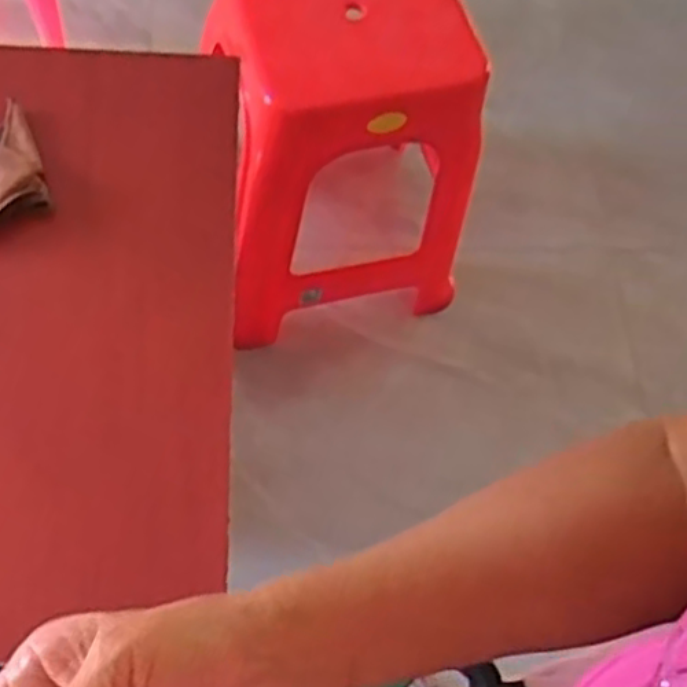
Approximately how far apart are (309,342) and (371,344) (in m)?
0.117

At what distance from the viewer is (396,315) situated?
57.44 inches

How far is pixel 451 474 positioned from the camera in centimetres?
147.2

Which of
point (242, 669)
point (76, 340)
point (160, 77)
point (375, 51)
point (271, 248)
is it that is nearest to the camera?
point (242, 669)

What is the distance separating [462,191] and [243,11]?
15.05 inches

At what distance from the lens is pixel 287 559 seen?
4.253 ft

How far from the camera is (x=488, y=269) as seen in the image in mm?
1500

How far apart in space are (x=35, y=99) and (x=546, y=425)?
39.14 inches

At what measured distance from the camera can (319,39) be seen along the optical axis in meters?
1.114

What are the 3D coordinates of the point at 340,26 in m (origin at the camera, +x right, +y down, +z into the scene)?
(-0.006, -0.388, 1.129)

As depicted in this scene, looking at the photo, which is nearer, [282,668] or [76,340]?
[282,668]

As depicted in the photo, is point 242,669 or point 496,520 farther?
point 496,520

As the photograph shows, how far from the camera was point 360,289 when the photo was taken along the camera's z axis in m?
1.388

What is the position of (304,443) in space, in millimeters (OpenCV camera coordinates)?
(-62, 156, 1394)

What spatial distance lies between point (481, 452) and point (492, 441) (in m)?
0.025

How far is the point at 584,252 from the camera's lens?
1.556 meters

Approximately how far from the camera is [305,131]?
1.083m

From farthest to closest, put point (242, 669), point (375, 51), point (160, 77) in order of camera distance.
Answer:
point (375, 51), point (160, 77), point (242, 669)

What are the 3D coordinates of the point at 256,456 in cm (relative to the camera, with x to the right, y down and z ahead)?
(-13.3, 17.3, 135.9)

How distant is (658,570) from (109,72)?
0.798 m

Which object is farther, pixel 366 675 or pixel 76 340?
pixel 76 340

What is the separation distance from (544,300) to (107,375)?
0.955 m

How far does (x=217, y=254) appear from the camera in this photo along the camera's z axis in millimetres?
894
